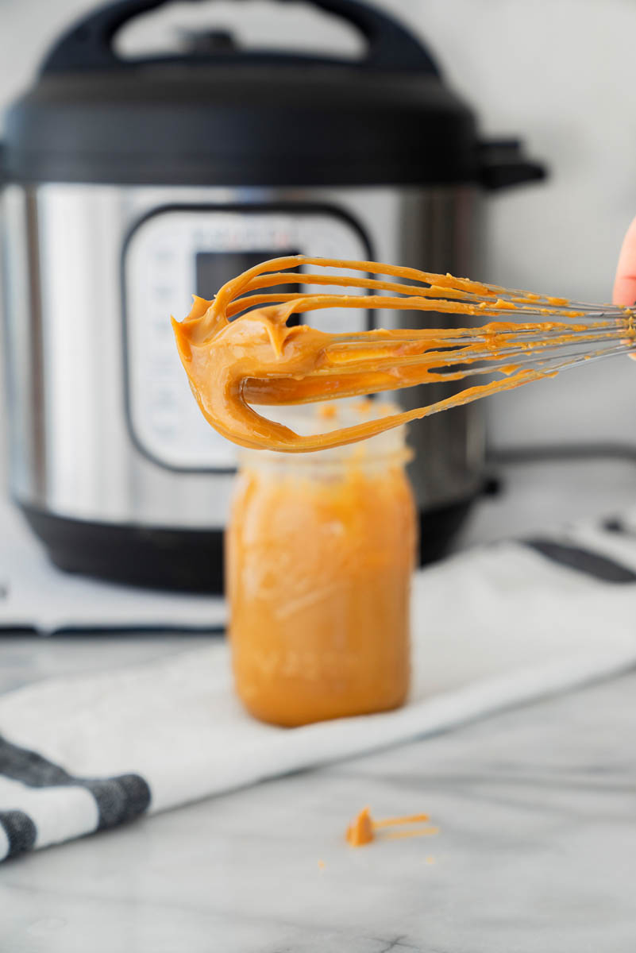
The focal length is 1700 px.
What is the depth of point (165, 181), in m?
0.899
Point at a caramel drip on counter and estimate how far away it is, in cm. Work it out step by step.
Pixel: (372, 828)
Edge pixels: (347, 830), (438, 827)
Span in the image = sqrt((438 - 347)^2 + (830 - 827)^2) = 91 px
Physical span ≈ 3.7 cm
Distance = focal length * physical span / span in the image = 1700 * 3.7 / 91 = 69.1 cm
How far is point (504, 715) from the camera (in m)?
0.806
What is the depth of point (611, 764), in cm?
75.4
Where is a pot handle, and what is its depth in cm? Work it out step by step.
Pixel: (506, 165)
Edge pixels: (479, 158), (548, 173)
Span in the image = sqrt((548 - 479)^2 + (173 - 158)^2) = 71 px
Physical span ≈ 4.1 cm
Distance = focal length * physical span / span in the image = 1700 * 4.1 / 71 = 98.2 cm
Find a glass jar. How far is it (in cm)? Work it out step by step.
Pixel: (323, 576)
Edge pixels: (309, 721), (334, 407)
Span in the image = sqrt((334 - 309)^2 + (721 - 407)^2) = 315 px
Physical span ≈ 14.5 cm
Distance = focal length * physical span / span in the image = 1700 * 14.5 / 315 = 78.3 cm
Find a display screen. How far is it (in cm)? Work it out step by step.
Pixel: (235, 266)
Edge pixels: (196, 268), (297, 270)
Span in the image = sqrt((297 - 196)^2 + (270 - 268)^2) = 101 px
Physical span ≈ 5.4 cm
Distance = focal length * physical span / span in the image = 1700 * 5.4 / 101 = 90.9 cm
